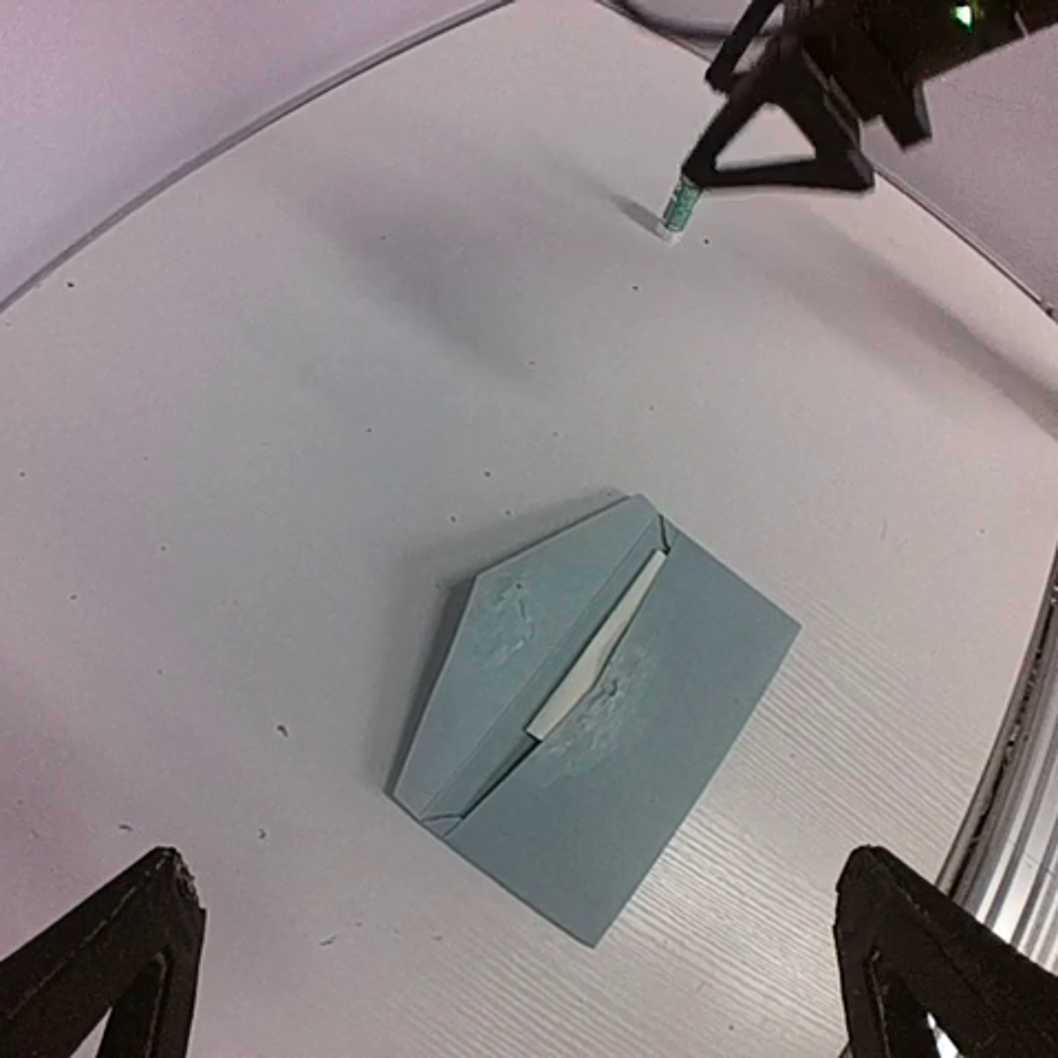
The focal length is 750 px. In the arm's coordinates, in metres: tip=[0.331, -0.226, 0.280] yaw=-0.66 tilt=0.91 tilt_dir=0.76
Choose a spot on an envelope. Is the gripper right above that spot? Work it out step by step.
Envelope: at (660, 743)
Spot straight below the gripper: (420, 869)
Offset right in the image ≈ 0.125 m
Offset up in the image ≈ 0.066 m
Image right, in the arm's axes = (cos(yaw), sin(yaw)) = (cos(-0.66), sin(-0.66)) = (0.790, -0.613)
Image up, in the arm's axes = (-sin(yaw), cos(yaw)) = (0.613, 0.790)
Move = offset right · image right + offset up · image up = 0.125 · (0.790, -0.613) + 0.066 · (0.613, 0.790) = (0.139, -0.024) m
Target = tip + move = (0.331, -0.226) + (0.139, -0.024) = (0.470, -0.250) m
Distance to move = √(0.139² + (-0.024)²) = 0.141 m
Lined up (within 0.02 m)? 0.141 ≥ 0.02, so no
